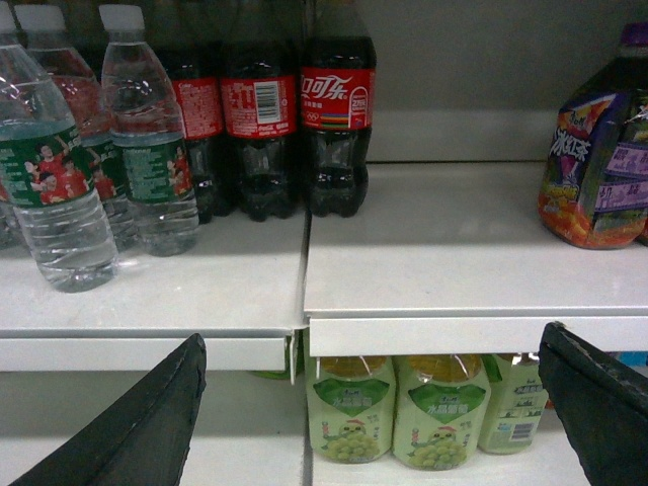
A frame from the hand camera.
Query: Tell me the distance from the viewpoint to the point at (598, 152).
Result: ~36.3 centimeters.
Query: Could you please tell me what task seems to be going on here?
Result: A gripper seems to be picking or stocking drinks on store-style shelves.
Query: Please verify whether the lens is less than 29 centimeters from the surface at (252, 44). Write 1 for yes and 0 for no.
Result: 0
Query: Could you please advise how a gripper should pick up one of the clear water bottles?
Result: Grip gently around the middle, keeping it upright.
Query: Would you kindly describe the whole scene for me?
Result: Two levels of white shelving hold bottled drinks, with the black fingers of a gripper reaching in from the bottom corners. On the upper shelf, clear water bottles with green labels and dark cola bottles with red labels stand on the left, and dark bottles with purple and orange labels stand on the right. Below, there are containers with pale green labels showing pictures of green grapes.
